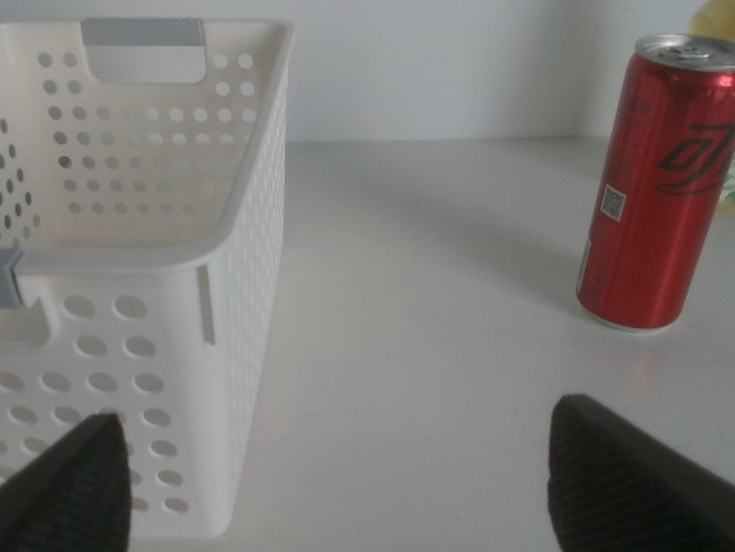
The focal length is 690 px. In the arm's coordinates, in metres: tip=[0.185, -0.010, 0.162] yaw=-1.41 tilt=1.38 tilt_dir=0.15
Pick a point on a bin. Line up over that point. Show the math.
Bin: pixel (65, 276)
Where the gripper would land: below the image
Gap right in the image ≈ -0.071 m
Gap up in the image ≈ 0.072 m
Image right, in the arm's axes = (cos(yaw), sin(yaw)) = (cos(-1.41), sin(-1.41)) = (0.160, -0.987)
Image up, in the arm's axes = (-sin(yaw), cos(yaw)) = (0.987, 0.160)
Move = gap right × image right + gap up × image up = -0.071 × (0.160, -0.987) + 0.072 × (0.987, 0.160) = (0.060, 0.082) m
Goal = tip + move = (0.185, -0.010) + (0.060, 0.082) = (0.245, 0.072) m
Length of the move = √(0.060² + 0.082²) = 0.102 m
Lined up to begin with (within 0.02 m)? 0.102 ≥ 0.02, so no
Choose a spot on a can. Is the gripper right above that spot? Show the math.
Can: pixel (660, 184)
Where the gripper would land: below the image
Gap right in the image ≈ 0.157 m
Gap up in the image ≈ 0.217 m
Image right, in the arm's axes = (cos(yaw), sin(yaw)) = (cos(-1.41), sin(-1.41)) = (0.160, -0.987)
Image up, in the arm's axes = (-sin(yaw), cos(yaw)) = (0.987, 0.160)
Move = gap right × image right + gap up × image up = 0.157 × (0.160, -0.987) + 0.217 × (0.987, 0.160) = (0.239, -0.120) m
Goal = tip + move = (0.185, -0.010) + (0.239, -0.120) = (0.424, -0.130) m
Length of the move = √(0.239² + (-0.120)²) = 0.267 m
Lined up (within 0.02 m)? 0.267 ≥ 0.02, so no
